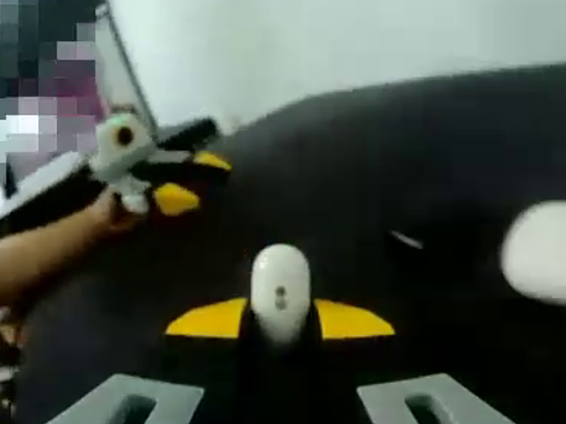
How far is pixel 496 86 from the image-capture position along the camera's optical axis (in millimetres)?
322

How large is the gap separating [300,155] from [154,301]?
0.249 meters

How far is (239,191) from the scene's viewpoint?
1.214 ft

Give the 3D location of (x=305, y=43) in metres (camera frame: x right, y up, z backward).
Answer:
(0.054, 0.396, -0.696)

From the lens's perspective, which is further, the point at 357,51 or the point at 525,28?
the point at 357,51

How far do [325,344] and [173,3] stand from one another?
1.400 meters

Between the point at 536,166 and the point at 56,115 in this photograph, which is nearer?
the point at 536,166

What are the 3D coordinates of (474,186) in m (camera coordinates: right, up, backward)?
(0.126, 0.012, -0.189)

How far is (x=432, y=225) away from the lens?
0.589ft

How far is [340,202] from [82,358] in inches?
9.11

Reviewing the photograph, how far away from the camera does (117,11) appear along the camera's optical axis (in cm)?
171.0

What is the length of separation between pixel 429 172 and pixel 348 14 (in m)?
0.481

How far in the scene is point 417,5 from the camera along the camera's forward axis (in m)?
0.427

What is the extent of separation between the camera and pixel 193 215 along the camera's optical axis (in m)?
0.361

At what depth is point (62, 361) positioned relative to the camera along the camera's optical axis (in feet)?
0.609

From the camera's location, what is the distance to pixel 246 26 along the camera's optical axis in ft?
2.695

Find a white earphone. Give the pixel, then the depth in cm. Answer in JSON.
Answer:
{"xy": [280, 294], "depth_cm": 10.8}

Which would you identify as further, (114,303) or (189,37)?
(189,37)
